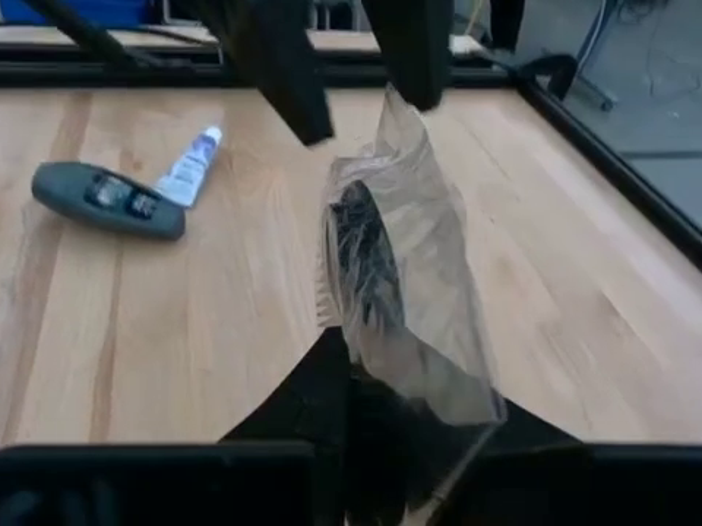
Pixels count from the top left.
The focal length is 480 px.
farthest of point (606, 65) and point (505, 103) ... point (606, 65)
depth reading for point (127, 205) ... 13.5in
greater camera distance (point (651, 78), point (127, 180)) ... point (651, 78)
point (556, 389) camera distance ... 12.8in
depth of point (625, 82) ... 122.1in
